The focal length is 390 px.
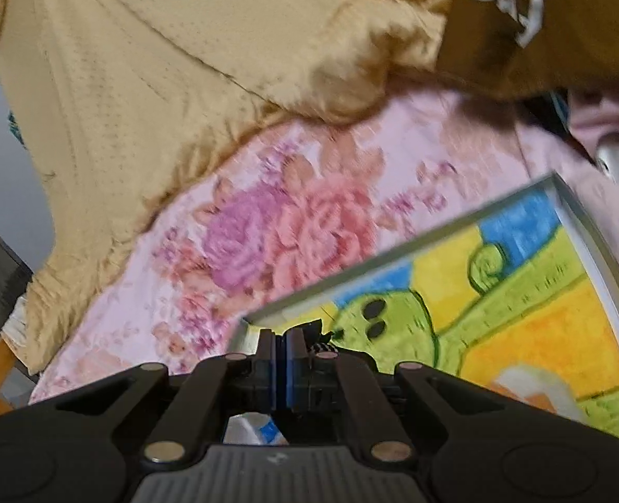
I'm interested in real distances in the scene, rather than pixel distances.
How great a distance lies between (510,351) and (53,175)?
103.9cm

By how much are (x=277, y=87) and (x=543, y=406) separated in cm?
42.8

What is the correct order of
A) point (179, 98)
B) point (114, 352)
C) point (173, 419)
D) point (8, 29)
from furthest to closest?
point (8, 29) → point (179, 98) → point (114, 352) → point (173, 419)

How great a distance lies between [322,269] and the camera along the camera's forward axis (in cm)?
41.0

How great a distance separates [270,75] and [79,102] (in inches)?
17.46

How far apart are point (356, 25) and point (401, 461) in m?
0.41

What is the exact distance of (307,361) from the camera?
103 mm

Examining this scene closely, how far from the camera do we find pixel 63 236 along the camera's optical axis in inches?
32.20

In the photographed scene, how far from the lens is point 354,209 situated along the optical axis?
412 mm

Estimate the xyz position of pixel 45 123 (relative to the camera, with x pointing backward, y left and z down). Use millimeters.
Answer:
(-810, 695, -342)

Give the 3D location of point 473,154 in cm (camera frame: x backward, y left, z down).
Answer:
(-35.1, -16.4, -9.5)

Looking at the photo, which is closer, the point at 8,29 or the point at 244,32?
the point at 244,32

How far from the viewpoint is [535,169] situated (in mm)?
290

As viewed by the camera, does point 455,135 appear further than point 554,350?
Yes

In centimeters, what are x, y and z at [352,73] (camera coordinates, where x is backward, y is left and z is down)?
(-37.0, -4.7, -18.3)

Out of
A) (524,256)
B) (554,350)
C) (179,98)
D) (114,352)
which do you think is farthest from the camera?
(179,98)

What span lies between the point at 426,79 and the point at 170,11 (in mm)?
485

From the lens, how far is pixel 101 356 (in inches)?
19.24

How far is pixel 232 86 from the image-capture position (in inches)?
20.54

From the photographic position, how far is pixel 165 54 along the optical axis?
602 millimetres

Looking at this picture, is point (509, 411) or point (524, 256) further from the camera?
point (524, 256)

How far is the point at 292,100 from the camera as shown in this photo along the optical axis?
1.398ft

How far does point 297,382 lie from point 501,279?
229 millimetres
